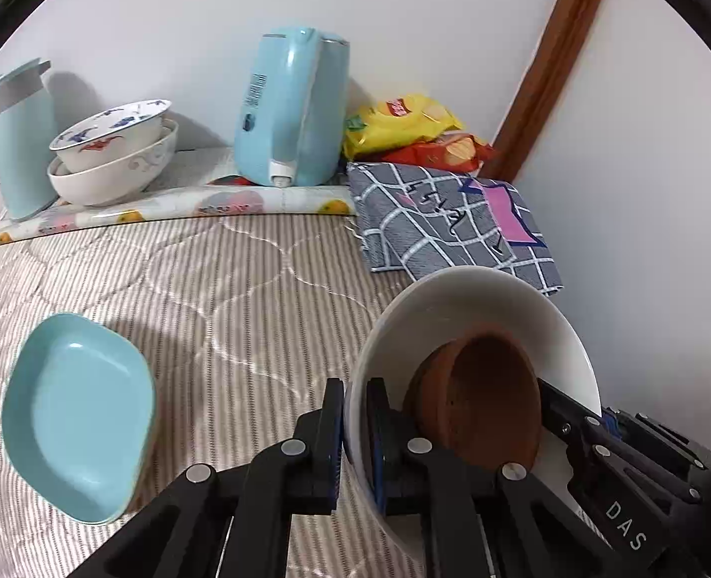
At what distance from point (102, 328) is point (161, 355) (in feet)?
0.196

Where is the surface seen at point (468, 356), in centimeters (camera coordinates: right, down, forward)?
(4.8, 2.9, 12.3)

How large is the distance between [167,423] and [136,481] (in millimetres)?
61

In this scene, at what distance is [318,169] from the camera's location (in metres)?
0.366

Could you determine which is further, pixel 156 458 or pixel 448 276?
pixel 156 458

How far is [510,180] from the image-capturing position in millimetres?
574

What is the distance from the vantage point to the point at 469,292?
130 mm

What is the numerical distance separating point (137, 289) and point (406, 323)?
0.264 m

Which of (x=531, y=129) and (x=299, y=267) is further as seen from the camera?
(x=531, y=129)

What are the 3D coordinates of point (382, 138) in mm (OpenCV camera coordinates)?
(38, -212, 395)

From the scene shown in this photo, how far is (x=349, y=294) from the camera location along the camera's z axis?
300 millimetres

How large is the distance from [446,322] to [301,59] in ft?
0.856

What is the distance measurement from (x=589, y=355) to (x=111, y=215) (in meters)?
0.726

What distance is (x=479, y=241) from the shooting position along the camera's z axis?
35.4 centimetres

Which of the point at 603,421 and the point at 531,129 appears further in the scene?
the point at 531,129

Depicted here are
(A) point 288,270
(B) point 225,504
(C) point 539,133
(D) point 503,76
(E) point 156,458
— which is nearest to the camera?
(B) point 225,504

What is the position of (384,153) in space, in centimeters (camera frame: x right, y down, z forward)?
(4.2, -20.0, 42.1)

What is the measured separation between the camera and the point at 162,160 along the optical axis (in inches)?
11.71

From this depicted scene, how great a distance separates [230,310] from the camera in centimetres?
25.7

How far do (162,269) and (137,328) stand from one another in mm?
71

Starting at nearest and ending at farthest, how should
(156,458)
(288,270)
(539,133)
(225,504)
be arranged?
(225,504) → (156,458) → (288,270) → (539,133)

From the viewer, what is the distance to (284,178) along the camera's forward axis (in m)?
0.343

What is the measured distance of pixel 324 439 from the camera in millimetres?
78
